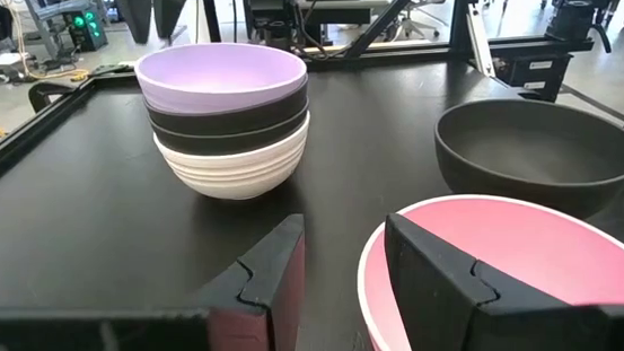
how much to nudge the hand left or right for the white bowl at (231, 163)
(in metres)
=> left by 0.076 m
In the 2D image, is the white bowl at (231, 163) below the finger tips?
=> no
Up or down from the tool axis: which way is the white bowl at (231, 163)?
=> down
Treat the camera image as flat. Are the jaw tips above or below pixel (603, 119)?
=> below
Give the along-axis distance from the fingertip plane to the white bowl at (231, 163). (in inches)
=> 7.3 in
